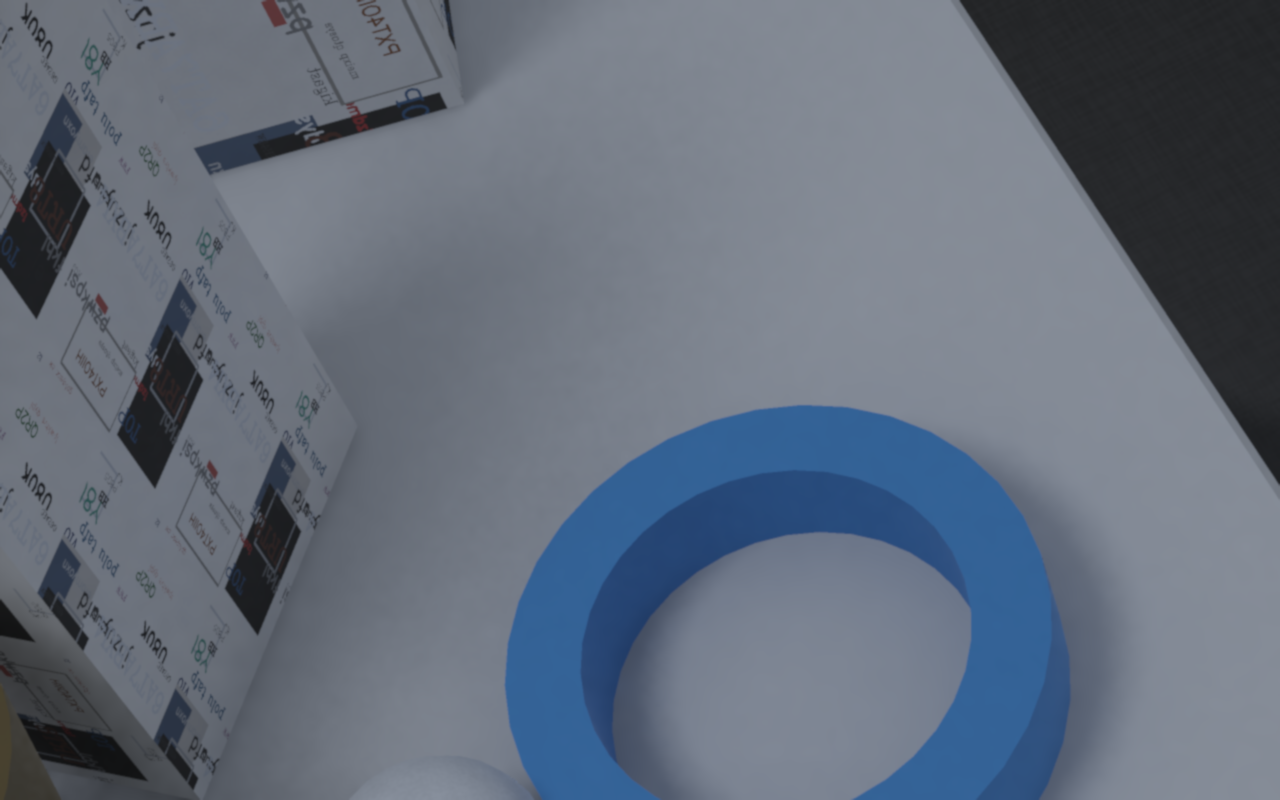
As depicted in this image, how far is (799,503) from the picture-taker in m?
0.68

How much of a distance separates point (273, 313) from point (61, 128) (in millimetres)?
93

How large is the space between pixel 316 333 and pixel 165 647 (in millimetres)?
105

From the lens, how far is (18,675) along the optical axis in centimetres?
66.4

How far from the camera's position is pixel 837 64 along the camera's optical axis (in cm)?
75.6

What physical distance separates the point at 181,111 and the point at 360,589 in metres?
0.12

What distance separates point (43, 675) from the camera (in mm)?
659

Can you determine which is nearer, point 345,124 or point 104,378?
point 104,378

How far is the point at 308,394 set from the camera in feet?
2.33

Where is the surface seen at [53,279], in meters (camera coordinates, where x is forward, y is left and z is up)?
(0.614, 0.105, 0.022)

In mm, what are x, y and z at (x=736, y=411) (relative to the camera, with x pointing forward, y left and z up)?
(713, -20, -2)

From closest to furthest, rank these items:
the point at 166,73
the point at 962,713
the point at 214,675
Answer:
the point at 962,713, the point at 214,675, the point at 166,73

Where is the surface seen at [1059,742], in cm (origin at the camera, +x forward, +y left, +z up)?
(65.0, -7.9, -6.5)

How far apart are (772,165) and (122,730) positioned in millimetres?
189

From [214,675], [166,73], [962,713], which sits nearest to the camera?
[962,713]

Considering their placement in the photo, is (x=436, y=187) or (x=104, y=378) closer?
(x=104, y=378)

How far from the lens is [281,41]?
29.57 inches

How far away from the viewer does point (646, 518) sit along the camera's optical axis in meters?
0.68

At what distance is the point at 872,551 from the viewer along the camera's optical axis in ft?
2.25

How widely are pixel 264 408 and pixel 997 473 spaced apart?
0.15 m

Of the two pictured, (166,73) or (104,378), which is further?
(166,73)

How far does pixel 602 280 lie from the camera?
0.74 metres

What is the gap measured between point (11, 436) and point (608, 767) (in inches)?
5.05
